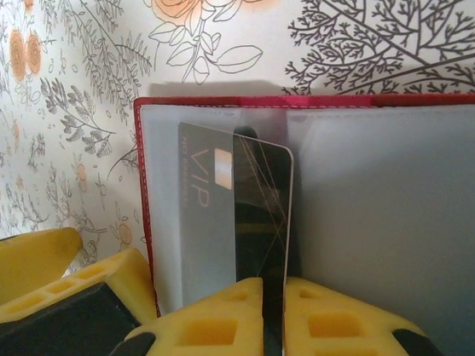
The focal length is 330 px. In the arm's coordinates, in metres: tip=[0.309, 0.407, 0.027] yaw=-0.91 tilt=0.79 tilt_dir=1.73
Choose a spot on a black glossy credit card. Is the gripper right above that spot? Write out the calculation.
Black glossy credit card: pixel (263, 209)
Going straight down, the gripper lands at: (298, 279)
Offset right in the image ≈ -0.005 m
Offset up in the image ≈ 0.023 m
Image right, in the arm's axes = (cos(yaw), sin(yaw)) = (cos(-0.91), sin(-0.91)) = (0.614, -0.790)
Image up, in the arm's axes = (-sin(yaw), cos(yaw)) = (0.790, 0.614)
Move = offset right × image right + offset up × image up = -0.005 × (0.614, -0.790) + 0.023 × (0.790, 0.614) = (0.015, 0.018) m
Goal = tip + move = (0.309, 0.407) + (0.015, 0.018) = (0.324, 0.425) m
Distance to move = √(0.015² + 0.018²) = 0.023 m
Lined up (within 0.02 m)? 0.023 ≥ 0.02, so no
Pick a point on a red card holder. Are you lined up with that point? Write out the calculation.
Red card holder: pixel (403, 209)
Going straight down, the gripper lands at: (298, 279)
Offset right in the image ≈ 0.032 m
Offset up in the image ≈ 0.027 m
Image right, in the arm's axes = (cos(yaw), sin(yaw)) = (cos(-0.91), sin(-0.91)) = (0.614, -0.790)
Image up, in the arm's axes = (-sin(yaw), cos(yaw)) = (0.790, 0.614)
Move = offset right × image right + offset up × image up = 0.032 × (0.614, -0.790) + 0.027 × (0.790, 0.614) = (0.041, -0.009) m
Goal = tip + move = (0.309, 0.407) + (0.041, -0.009) = (0.350, 0.398) m
Distance to move = √(0.041² + (-0.009)²) = 0.042 m
Lined up (within 0.02 m)? 0.042 ≥ 0.02, so no
